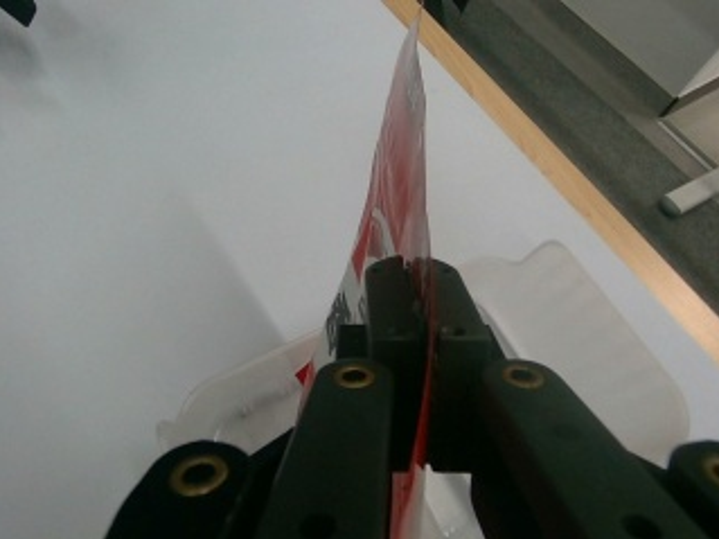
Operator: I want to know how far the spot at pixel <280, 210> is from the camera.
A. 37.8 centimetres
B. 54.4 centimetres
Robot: A
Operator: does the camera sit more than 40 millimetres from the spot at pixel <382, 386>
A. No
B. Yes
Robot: B
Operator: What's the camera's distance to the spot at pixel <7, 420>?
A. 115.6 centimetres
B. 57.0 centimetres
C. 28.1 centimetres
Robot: C
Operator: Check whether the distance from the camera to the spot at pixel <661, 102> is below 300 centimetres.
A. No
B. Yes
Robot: B
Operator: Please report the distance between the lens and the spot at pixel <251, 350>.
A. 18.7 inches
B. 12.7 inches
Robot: B
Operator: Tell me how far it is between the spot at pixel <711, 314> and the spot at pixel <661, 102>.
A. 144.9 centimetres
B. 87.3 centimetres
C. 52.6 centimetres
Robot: A
